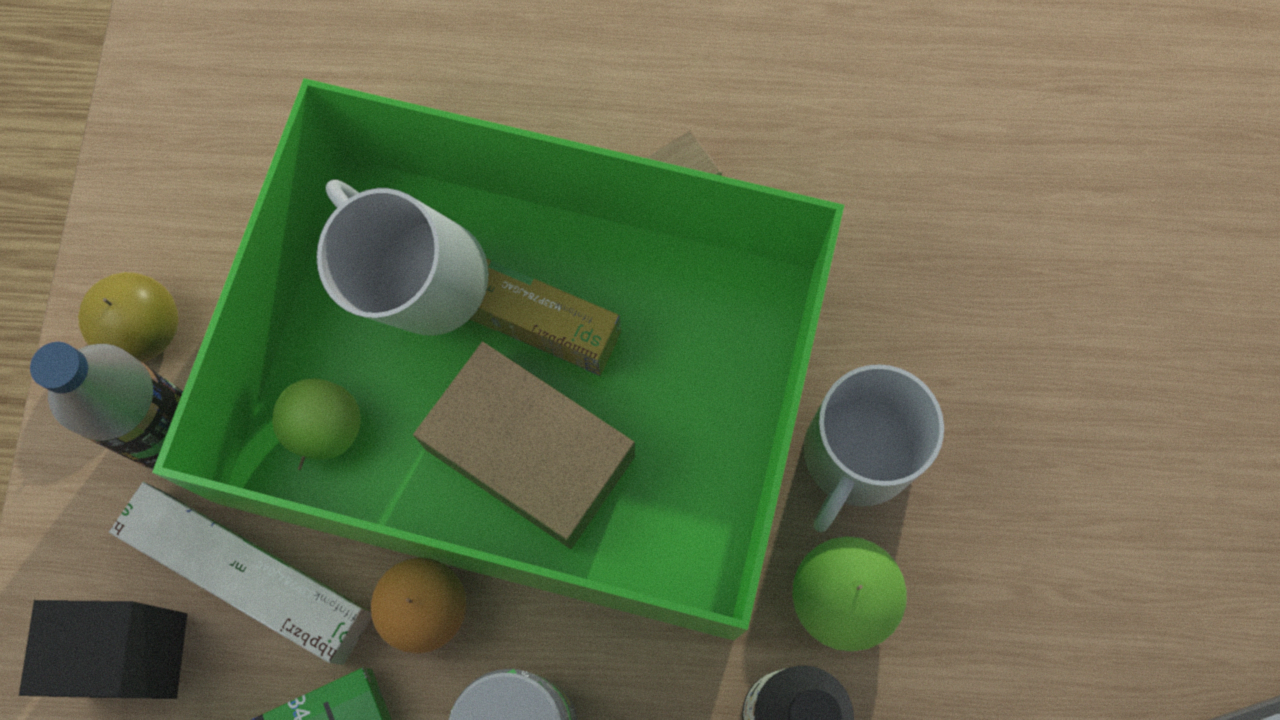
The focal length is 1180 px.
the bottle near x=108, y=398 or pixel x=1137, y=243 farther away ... Pixel x=1137, y=243
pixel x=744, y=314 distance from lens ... 36.4 inches
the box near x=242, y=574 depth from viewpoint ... 32.7 inches
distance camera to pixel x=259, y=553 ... 32.8 inches
